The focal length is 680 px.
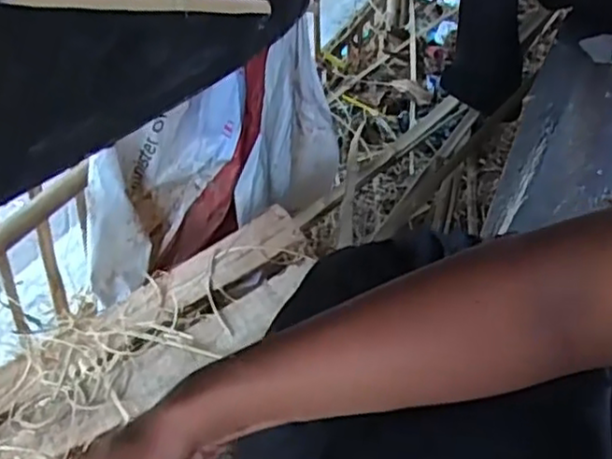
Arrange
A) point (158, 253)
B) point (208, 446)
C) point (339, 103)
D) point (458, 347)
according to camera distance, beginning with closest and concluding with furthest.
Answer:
1. point (458, 347)
2. point (208, 446)
3. point (158, 253)
4. point (339, 103)

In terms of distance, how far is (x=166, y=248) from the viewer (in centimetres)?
133.8

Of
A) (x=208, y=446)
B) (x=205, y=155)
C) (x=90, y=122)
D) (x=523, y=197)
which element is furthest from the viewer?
(x=205, y=155)

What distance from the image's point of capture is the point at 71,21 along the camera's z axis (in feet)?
2.443

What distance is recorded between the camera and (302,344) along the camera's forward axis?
42.7cm

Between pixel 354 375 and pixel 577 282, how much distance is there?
14.4 centimetres

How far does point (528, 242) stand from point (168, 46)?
0.650 m

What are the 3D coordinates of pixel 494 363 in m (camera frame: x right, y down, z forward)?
(0.111, 0.078, 0.396)

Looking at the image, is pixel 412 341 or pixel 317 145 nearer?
pixel 412 341

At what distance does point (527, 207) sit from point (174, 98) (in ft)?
1.757

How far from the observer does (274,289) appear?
98.8 cm

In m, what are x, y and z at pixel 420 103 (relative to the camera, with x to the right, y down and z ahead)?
(0.316, -0.346, 1.829)

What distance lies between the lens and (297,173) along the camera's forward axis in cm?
142.1

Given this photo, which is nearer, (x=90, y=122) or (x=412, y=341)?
(x=412, y=341)

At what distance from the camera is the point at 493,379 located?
402 millimetres

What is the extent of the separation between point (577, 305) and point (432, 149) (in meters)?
1.401

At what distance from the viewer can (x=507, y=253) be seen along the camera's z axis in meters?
0.395

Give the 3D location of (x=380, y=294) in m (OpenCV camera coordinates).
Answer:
(0.047, 0.040, 0.424)

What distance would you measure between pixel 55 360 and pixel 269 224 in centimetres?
34.4

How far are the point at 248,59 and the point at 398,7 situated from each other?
1.056 m

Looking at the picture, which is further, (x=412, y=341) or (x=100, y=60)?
(x=100, y=60)

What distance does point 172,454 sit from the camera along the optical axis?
0.440m

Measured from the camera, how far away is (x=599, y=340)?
37.0cm
